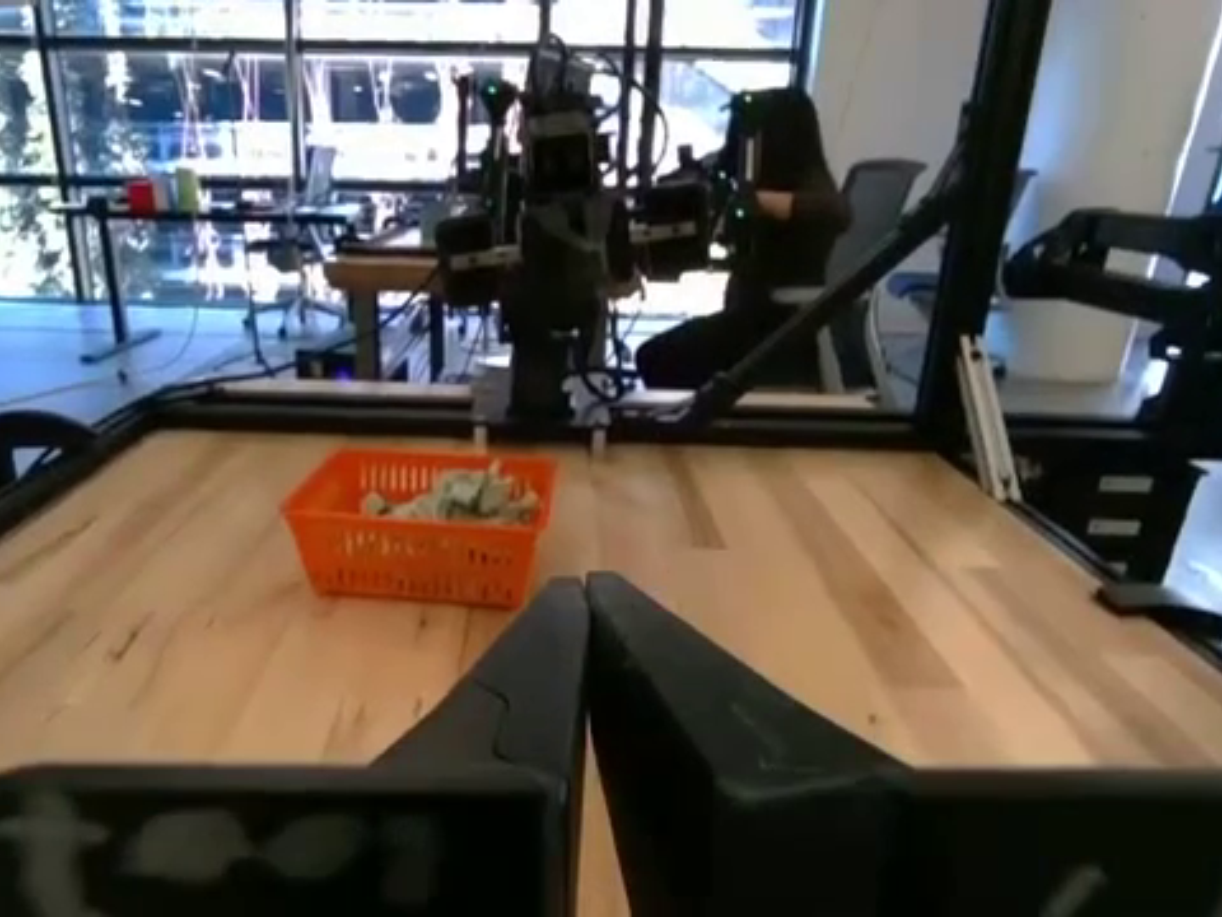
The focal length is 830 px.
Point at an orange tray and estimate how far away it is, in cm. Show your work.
Pixel: (393, 559)
Edges: (288, 521), (539, 533)
Size in the image = sqrt((539 - 288)**2 + (533 - 521)**2) = 251 px
Actual size ~ 14.2 cm
Depth = focal length * actual size / size in the image = 830 * 14.2 / 251 = 47.0 cm
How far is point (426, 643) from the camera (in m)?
0.435
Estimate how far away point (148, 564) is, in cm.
50.8
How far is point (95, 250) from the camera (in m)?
4.307
